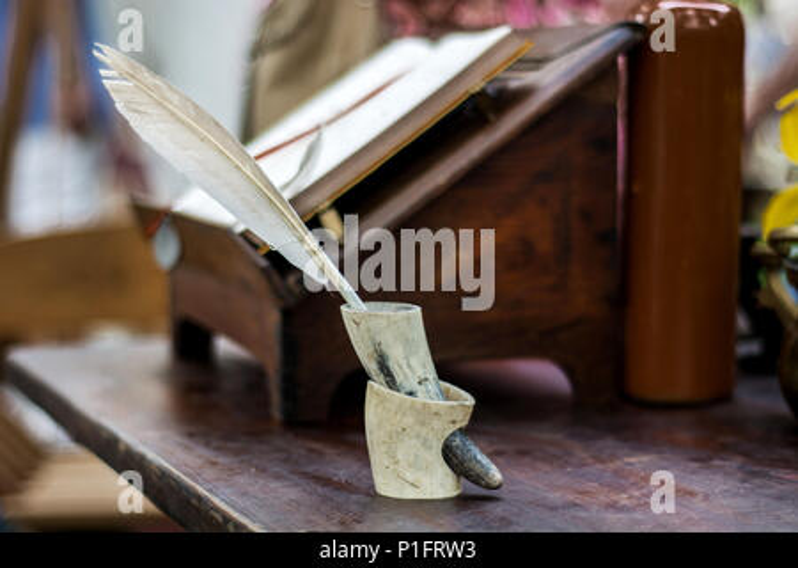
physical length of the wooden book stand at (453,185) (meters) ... 0.4
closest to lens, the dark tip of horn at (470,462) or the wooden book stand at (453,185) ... dark tip of horn
